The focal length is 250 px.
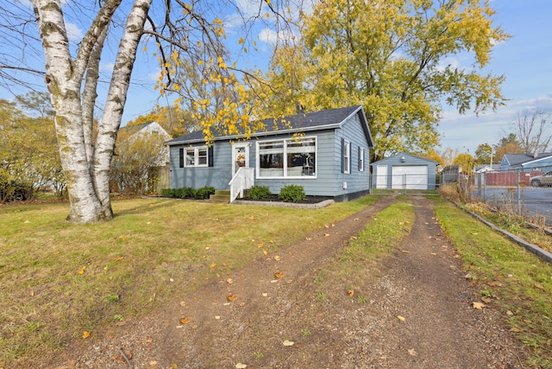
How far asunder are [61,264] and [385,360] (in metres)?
3.92

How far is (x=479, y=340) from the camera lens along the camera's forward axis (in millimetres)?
2201

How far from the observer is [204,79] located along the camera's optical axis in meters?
5.35

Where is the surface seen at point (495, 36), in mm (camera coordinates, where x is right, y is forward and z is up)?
(16625, 18922, 11170)

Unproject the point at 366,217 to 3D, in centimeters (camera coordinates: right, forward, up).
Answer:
(287, 788, -103)

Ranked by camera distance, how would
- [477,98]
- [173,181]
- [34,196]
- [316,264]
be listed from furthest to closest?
1. [477,98]
2. [173,181]
3. [34,196]
4. [316,264]

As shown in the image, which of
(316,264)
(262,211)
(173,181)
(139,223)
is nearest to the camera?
(316,264)

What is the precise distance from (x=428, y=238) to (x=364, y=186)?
34.3 feet

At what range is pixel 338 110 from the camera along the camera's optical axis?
1262 centimetres

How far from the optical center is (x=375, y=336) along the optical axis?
226 cm

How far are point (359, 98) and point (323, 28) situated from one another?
23.2 feet

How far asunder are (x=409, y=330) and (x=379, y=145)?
1962 centimetres

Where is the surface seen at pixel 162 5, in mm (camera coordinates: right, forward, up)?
(-3093, 6812, 4868)

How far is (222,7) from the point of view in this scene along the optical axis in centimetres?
566

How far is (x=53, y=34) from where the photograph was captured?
461cm

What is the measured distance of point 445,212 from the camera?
8.93m

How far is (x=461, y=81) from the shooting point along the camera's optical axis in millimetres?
19969

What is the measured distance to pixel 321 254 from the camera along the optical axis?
4430 mm

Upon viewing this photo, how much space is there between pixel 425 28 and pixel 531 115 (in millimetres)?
37410

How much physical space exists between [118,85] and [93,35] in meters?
0.94

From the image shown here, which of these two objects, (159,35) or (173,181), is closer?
(159,35)

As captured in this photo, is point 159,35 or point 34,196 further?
point 34,196

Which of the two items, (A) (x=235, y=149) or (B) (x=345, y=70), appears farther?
(B) (x=345, y=70)
